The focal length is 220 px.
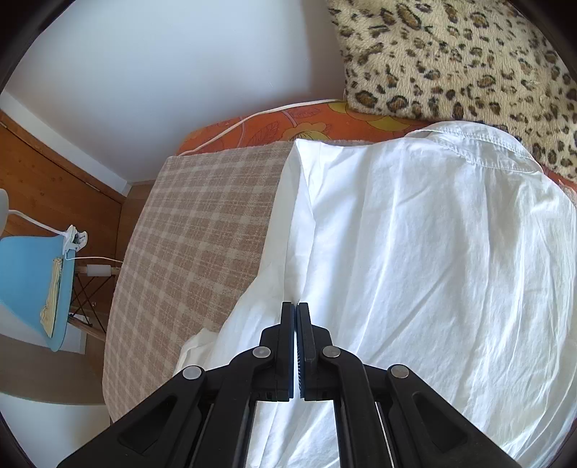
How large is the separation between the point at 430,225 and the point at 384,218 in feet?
0.136

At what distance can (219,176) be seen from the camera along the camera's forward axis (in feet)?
0.928

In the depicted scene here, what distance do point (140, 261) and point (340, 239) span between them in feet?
1.045

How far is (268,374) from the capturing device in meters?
0.073

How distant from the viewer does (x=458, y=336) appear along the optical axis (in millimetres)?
119

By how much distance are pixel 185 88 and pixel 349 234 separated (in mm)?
477

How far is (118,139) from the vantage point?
593 mm

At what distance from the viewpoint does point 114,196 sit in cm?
111.4

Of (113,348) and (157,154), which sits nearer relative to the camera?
(113,348)

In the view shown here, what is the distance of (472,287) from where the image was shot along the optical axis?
0.413ft

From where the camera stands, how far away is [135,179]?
1064mm

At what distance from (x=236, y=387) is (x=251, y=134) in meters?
0.320

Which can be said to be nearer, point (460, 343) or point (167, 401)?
point (167, 401)

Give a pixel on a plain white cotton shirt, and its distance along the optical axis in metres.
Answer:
(433, 252), 0.149 metres

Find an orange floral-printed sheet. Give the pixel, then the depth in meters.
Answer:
(274,126), 0.279 meters

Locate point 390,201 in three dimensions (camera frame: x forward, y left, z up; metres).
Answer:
(0.165, -0.080, 0.040)

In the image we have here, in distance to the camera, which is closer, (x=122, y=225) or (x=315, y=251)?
(x=315, y=251)

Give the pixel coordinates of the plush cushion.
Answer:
[451,54]

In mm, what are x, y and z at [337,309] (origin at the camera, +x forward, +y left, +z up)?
(152, -33, -42)

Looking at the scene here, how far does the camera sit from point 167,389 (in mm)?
55

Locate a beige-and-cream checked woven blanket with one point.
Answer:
(195, 230)

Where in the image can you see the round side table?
(32, 281)
